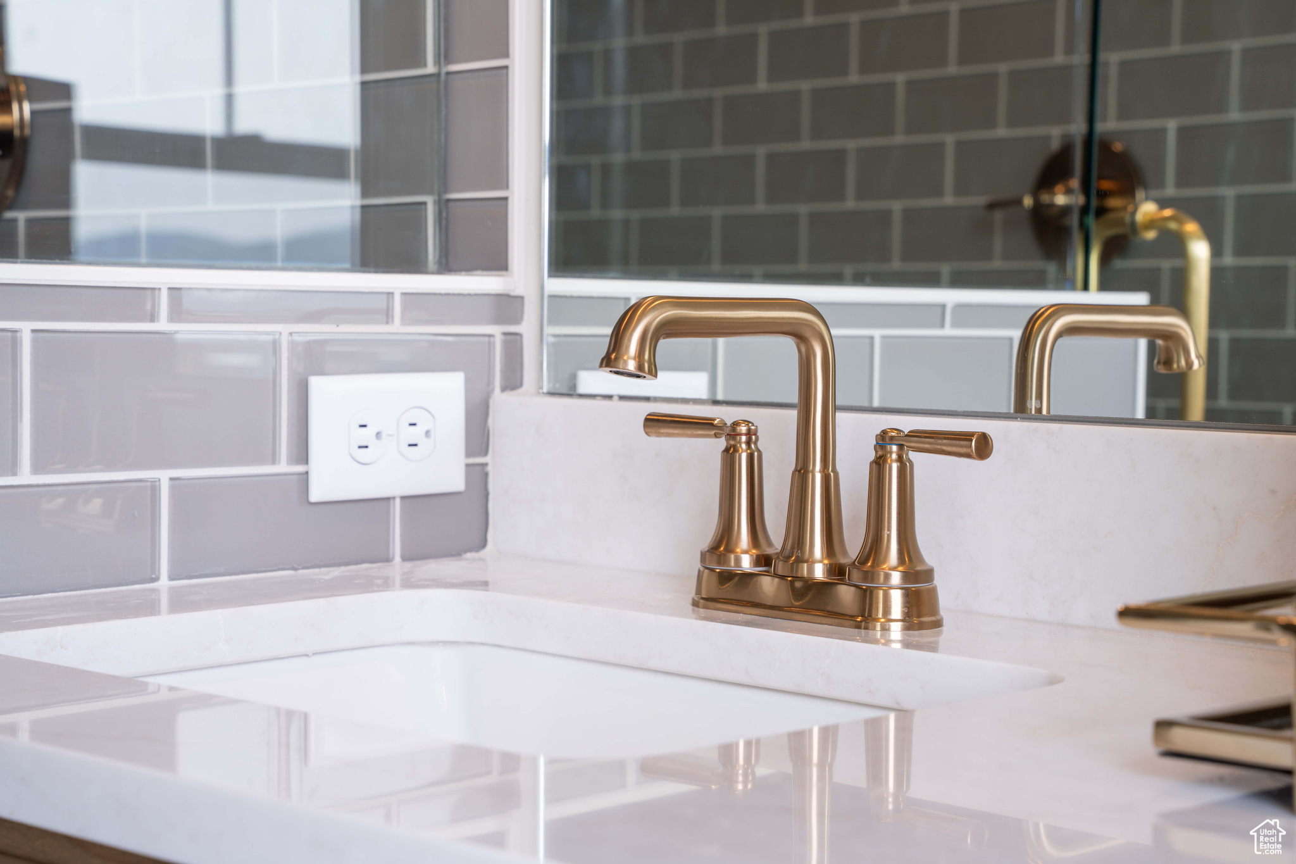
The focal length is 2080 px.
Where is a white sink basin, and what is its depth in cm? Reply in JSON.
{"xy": [508, 700], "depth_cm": 111.3}
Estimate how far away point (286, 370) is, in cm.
118.2
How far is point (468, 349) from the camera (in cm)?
126.1
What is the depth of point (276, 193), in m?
1.24
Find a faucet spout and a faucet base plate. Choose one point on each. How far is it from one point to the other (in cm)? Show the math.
Faucet spout: at (814, 406), depth: about 107.9 cm
Faucet base plate: at (818, 601), depth: about 106.9 cm
Difference across the image: about 10.1 cm
Depth difference = 107.9 - 106.9 = 1.0 cm
Straight-line distance = sqrt(difference across the image^2 + depth difference^2) = sqrt(10.1^2 + 1.0^2) = 10.1 cm
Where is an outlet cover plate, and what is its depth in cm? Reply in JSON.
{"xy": [377, 433], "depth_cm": 121.6}
